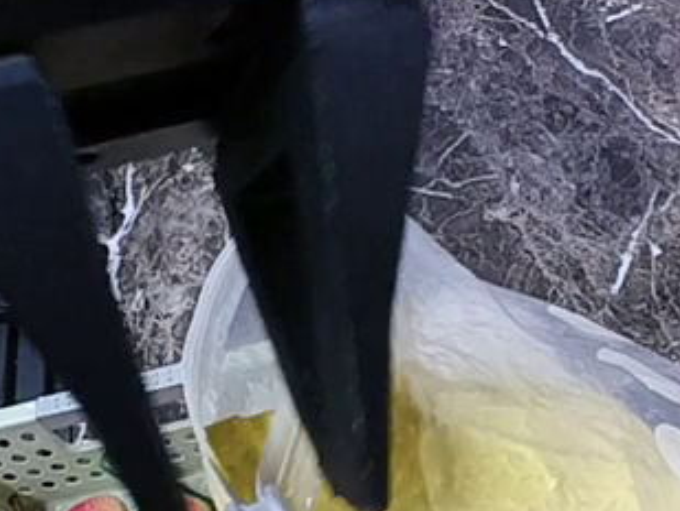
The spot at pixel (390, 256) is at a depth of 0.106 meters.
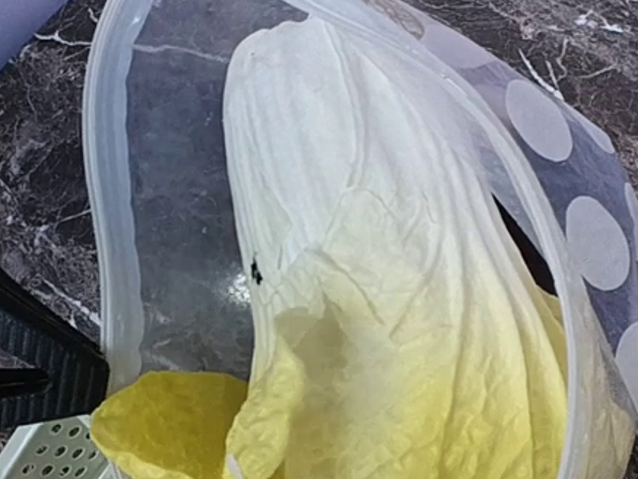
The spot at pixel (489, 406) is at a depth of 0.095 meters.
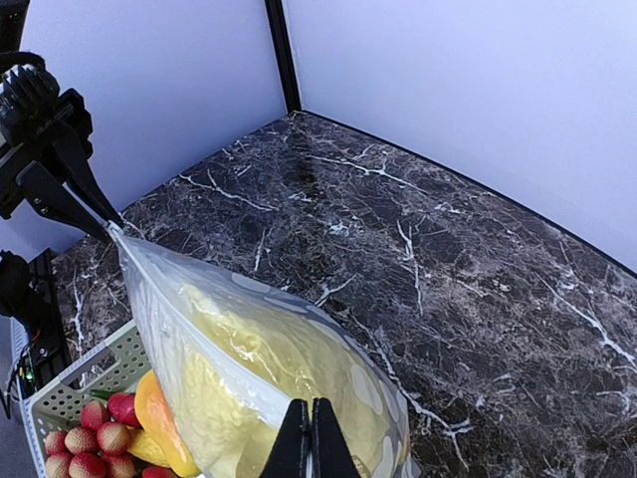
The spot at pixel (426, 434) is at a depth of 0.302 meters.
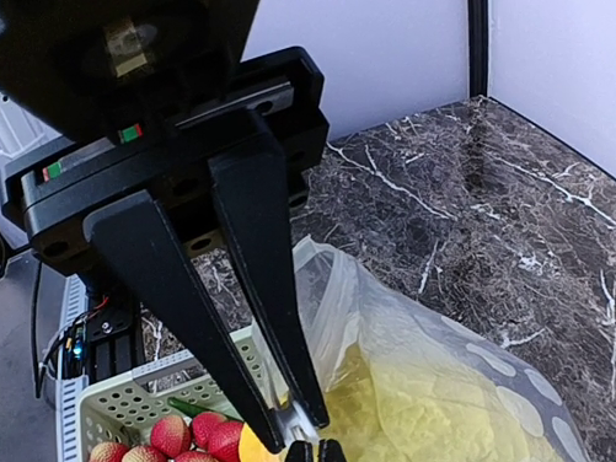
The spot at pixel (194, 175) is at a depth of 0.105 meters.
